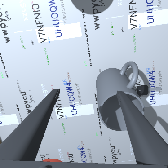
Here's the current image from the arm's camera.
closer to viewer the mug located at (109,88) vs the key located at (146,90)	the mug
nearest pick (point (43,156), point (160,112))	point (160,112)
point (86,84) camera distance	14.9 inches
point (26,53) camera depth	13.8 inches
